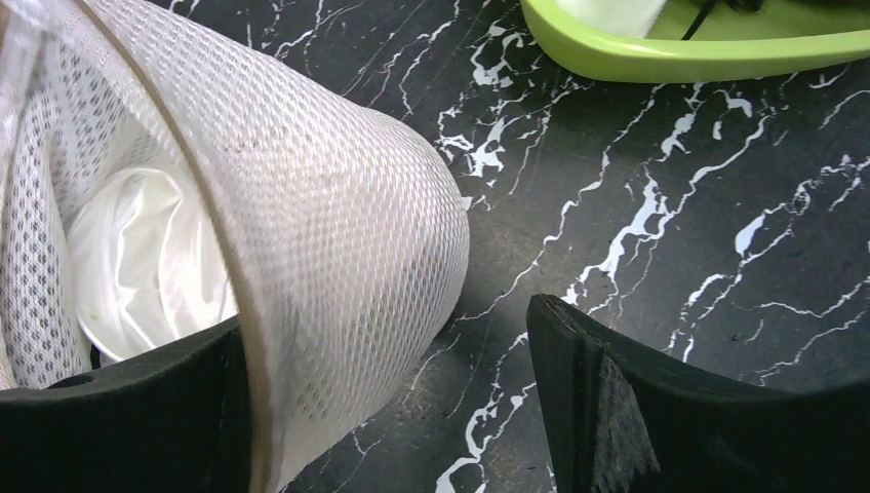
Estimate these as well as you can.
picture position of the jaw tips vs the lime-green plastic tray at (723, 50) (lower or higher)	lower
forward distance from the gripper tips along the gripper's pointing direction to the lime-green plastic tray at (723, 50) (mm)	100
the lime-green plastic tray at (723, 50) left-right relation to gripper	right
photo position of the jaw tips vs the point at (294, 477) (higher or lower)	higher
